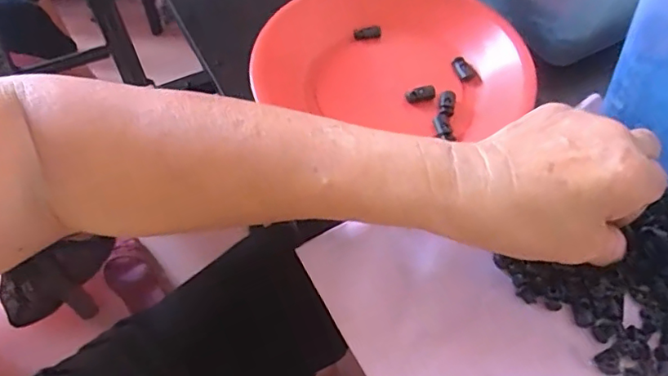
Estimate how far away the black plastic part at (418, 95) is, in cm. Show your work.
Edges: (405, 97), (435, 91)
Actual size ≈ 2.3 cm
Size in pixels = √((435 - 405)² + (97 - 91)²) = 31 px
Focal length ≈ 570 px
Distance = focal length × actual size / size in pixels = 570 × 2.3 / 31 = 42.3 cm
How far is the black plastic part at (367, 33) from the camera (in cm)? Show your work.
Edges: (353, 35), (381, 31)
Actual size ≈ 2.3 cm
Size in pixels = √((381 - 353)² + (35 - 31)²) = 28 px
Distance = focal length × actual size / size in pixels = 570 × 2.3 / 28 = 46.8 cm
